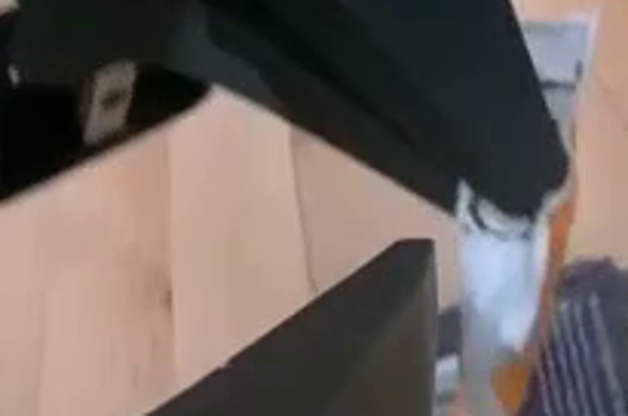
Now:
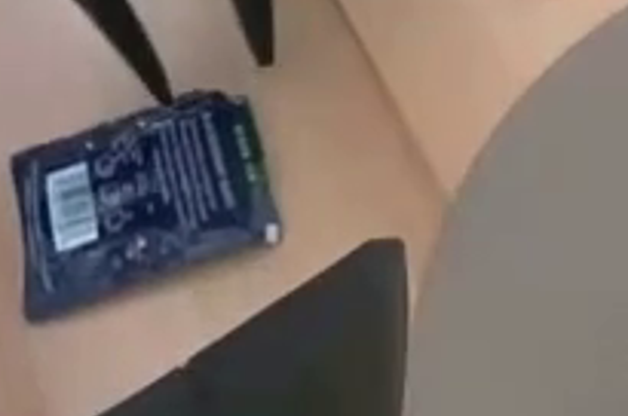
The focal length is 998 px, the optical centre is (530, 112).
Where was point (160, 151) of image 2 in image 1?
[541, 350]
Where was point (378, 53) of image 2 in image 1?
out of view
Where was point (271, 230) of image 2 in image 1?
out of view
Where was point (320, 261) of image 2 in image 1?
out of view
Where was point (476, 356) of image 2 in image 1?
out of view
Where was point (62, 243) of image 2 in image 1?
out of view
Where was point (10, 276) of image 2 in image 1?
out of view
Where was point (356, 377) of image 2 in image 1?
on the gripper
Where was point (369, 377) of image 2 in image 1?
on the gripper
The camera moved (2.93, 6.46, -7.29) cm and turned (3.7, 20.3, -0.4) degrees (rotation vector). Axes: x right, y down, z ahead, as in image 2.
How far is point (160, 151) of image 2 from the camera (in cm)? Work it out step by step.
Same point in image 1: (541, 350)
Lens distortion: small
Corrected for the turn = (541, 350) rotated by (-3.7, -20.3, 0.4) degrees = (168, 436)
Parallax in y = 436 − 151 = 285 px
Pixels from centre = 436 − 112 = 324 px
Depth = (focal length × move down − pixels from centre × move ahead) / parallax = (998 × 6.46 − 324 × (-7.29)) / 285 = (6447.08 − (-2361.96)) / 285 = 8809.04 / 285 = 30.9 cm
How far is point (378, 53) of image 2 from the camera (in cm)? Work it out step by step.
Same point in image 1: out of view, so can't triangulate
Depth by eye ≈ 34.7 cm
